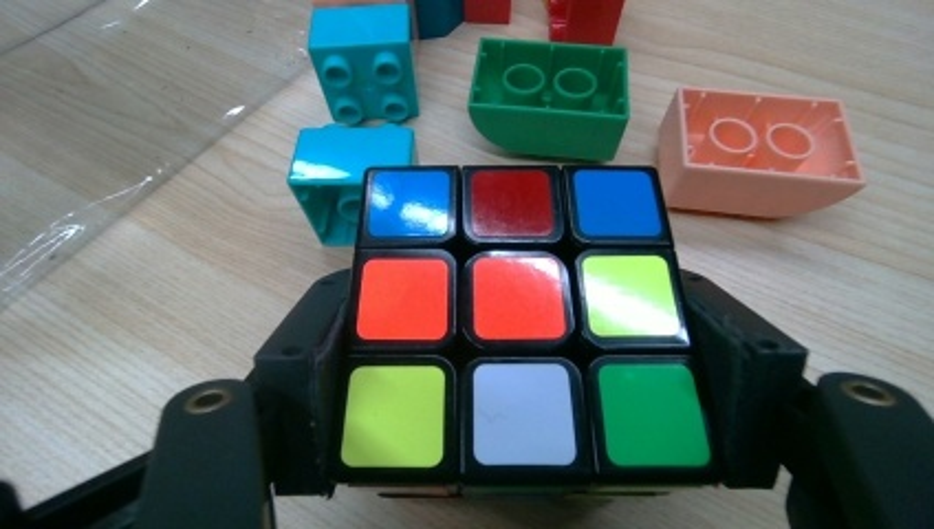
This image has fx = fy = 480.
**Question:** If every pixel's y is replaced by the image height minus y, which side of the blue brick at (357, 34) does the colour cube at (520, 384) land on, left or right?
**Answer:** right

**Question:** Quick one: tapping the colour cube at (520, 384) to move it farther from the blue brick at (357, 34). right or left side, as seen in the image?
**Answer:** left

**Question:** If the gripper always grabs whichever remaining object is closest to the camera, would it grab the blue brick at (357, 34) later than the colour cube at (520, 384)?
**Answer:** yes

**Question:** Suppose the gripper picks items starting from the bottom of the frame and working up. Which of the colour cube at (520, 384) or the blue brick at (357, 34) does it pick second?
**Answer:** the blue brick

